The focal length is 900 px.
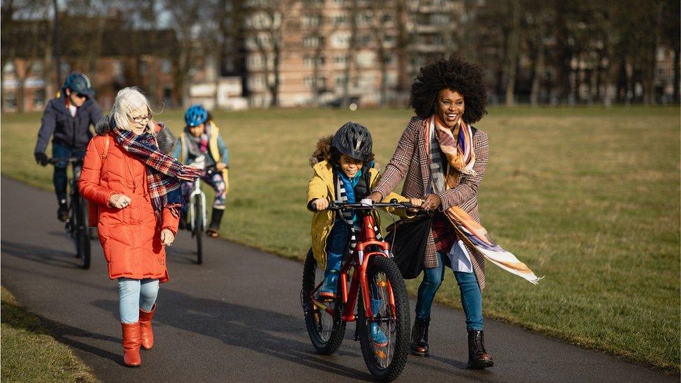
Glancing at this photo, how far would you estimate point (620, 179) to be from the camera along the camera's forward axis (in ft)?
70.0

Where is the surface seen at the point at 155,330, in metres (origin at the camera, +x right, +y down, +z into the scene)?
(-1.43, 1.07, 6.94)

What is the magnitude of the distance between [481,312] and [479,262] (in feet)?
1.04

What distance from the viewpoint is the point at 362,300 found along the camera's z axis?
5.47 m

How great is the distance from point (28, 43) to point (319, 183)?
71.7 metres

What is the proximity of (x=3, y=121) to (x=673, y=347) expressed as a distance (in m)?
56.0

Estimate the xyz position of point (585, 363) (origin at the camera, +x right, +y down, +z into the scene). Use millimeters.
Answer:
(1601, 1124, 5875)

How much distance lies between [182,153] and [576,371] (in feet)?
19.4

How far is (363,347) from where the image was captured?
5516 mm

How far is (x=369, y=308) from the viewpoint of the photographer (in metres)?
5.42

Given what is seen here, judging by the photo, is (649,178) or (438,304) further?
(649,178)

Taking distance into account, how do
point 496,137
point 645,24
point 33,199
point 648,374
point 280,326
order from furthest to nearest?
point 645,24 → point 496,137 → point 33,199 → point 280,326 → point 648,374

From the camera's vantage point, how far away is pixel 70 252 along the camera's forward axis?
36.0ft

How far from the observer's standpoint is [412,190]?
5844 mm

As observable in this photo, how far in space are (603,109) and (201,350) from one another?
6477 centimetres

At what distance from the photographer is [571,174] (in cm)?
2269

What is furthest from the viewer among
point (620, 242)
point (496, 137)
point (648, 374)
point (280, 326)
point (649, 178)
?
point (496, 137)

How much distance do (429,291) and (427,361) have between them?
18.0 inches

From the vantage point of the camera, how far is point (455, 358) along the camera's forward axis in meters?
6.00

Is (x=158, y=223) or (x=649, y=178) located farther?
(x=649, y=178)

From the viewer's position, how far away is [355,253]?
553 cm

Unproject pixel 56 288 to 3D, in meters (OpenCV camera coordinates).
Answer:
(-2.75, 0.94, 8.67)

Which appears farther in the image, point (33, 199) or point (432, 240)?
point (33, 199)
